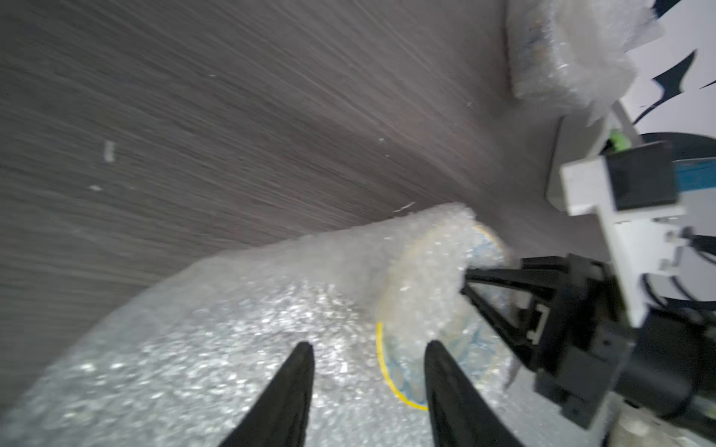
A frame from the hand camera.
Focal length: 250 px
the bubble wrap @ <162, 377> lateral side vs the fingertips = left
Own-frame vertical fingertip shift toward the bubble wrap @ <162, 377> = down
